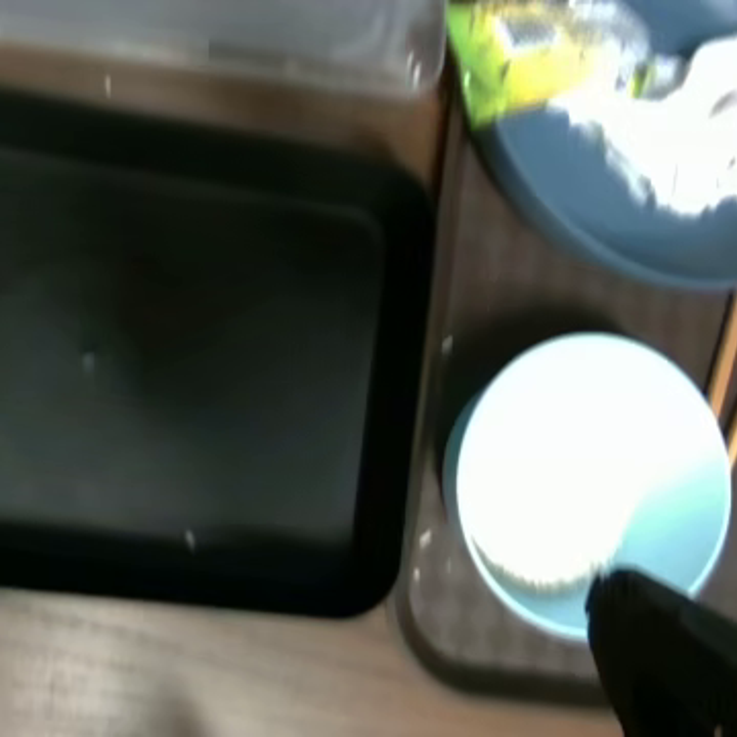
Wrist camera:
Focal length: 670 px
- What planar move lines the claw up with the white tissue, no forward motion (centimeters)?
- 20.1cm right, 3.2cm up.
- gripper has to go right for the black tray at [50, 347]? (yes/no)
- No.
- Still short of the black tray at [50, 347] after the jaws advance 7.9cm straight ahead? (yes/no)
- Yes.
- left or right of the gripper, the bowl at [590, 408]?
- Right.
- How far is the bowl at [590, 408] in front of your fingers, counting only the gripper's forward direction (centimeters)?
- 20.2cm.
- How far should the end effector advance along its axis to be level with the white tissue (centimeters)?
- 25.5cm.
